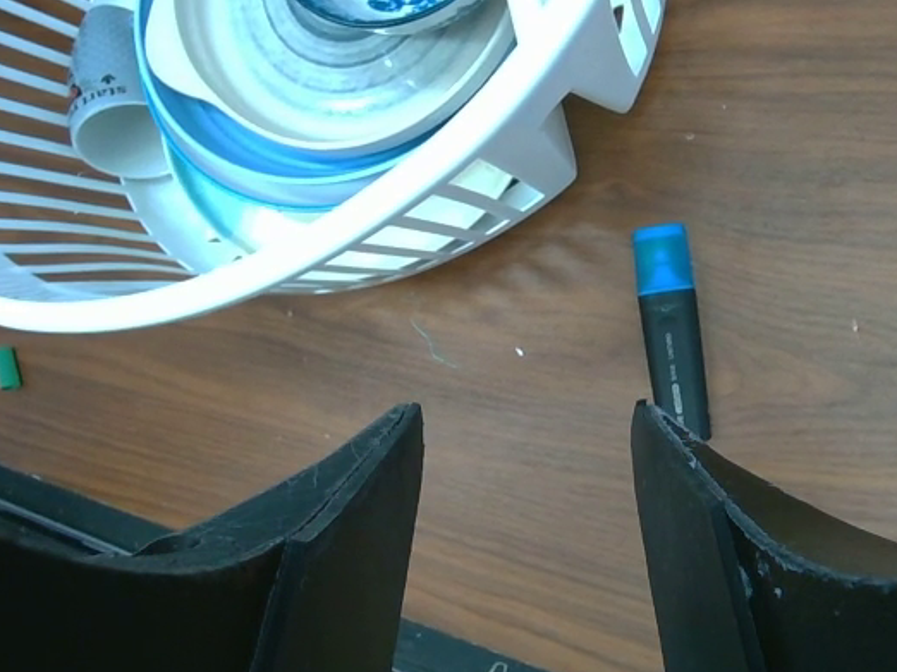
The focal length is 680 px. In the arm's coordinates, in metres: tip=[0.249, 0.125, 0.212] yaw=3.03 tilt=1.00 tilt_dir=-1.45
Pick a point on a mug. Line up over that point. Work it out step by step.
Mug: at (114, 133)
Where the gripper would land: (665, 400)
Gap right in the image: about -0.303 m
Gap up in the image: about 0.154 m
Image right, in the arm's axes = (cos(yaw), sin(yaw)) = (cos(3.03), sin(3.03)) = (-0.994, 0.111)
Image up, in the arm's axes = (-sin(yaw), cos(yaw)) = (-0.111, -0.994)
Move = gap right * image right + gap up * image up = -0.303 * (-0.994, 0.111) + 0.154 * (-0.111, -0.994) = (0.284, -0.187) m
Goal = tip + move = (0.249, 0.125) + (0.284, -0.187) = (0.533, -0.062) m
Distance to move = sqrt(0.284^2 + (-0.187)^2) = 0.340 m
Lined up before the move (within 0.02 m)? 0.340 >= 0.02, so no
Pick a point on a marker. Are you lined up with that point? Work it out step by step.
Marker: at (664, 270)
Where the gripper would land: (665, 400)
Gap right in the image: about 0.004 m
Gap up in the image: about 0.062 m
Image right, in the arm's axes = (cos(yaw), sin(yaw)) = (cos(3.03), sin(3.03)) = (-0.994, 0.111)
Image up, in the arm's axes = (-sin(yaw), cos(yaw)) = (-0.111, -0.994)
Move = gap right * image right + gap up * image up = 0.004 * (-0.994, 0.111) + 0.062 * (-0.111, -0.994) = (-0.011, -0.061) m
Goal = tip + move = (0.249, 0.125) + (-0.011, -0.061) = (0.238, 0.064) m
Distance to move = sqrt((-0.011)^2 + (-0.061)^2) = 0.062 m
Lined up (within 0.02 m)? 0.062 >= 0.02, so no
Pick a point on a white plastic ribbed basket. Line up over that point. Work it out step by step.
White plastic ribbed basket: at (76, 250)
Where the gripper would land: (665, 400)
Gap right in the image: about -0.285 m
Gap up in the image: about 0.079 m
Image right, in the arm's axes = (cos(yaw), sin(yaw)) = (cos(3.03), sin(3.03)) = (-0.994, 0.111)
Image up, in the arm's axes = (-sin(yaw), cos(yaw)) = (-0.111, -0.994)
Move = gap right * image right + gap up * image up = -0.285 * (-0.994, 0.111) + 0.079 * (-0.111, -0.994) = (0.275, -0.110) m
Goal = tip + move = (0.249, 0.125) + (0.275, -0.110) = (0.524, 0.015) m
Distance to move = sqrt(0.275^2 + (-0.110)^2) = 0.296 m
Lined up before the move (within 0.02 m)? 0.296 >= 0.02, so no
